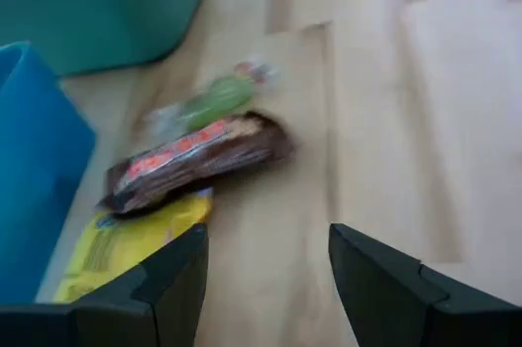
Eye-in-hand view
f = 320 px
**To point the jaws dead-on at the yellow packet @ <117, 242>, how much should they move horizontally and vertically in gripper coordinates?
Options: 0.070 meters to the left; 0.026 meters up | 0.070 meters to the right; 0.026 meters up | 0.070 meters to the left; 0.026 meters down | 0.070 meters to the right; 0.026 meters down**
0.070 meters to the left; 0.026 meters down

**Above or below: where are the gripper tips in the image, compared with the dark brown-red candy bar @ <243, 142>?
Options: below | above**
below

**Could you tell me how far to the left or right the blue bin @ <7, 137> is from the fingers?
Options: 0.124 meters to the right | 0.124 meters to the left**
0.124 meters to the left

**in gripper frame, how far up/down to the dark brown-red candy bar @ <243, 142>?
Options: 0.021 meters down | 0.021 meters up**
0.021 meters up

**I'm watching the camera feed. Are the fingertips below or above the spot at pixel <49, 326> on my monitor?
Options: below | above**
above

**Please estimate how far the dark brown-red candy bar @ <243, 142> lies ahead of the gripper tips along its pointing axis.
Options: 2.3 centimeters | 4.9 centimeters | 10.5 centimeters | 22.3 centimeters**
4.9 centimeters

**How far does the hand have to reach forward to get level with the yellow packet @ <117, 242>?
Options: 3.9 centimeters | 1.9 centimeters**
3.9 centimeters

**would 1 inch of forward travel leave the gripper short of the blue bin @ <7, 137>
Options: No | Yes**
Yes

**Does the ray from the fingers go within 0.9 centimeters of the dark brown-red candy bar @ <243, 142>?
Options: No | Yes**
No

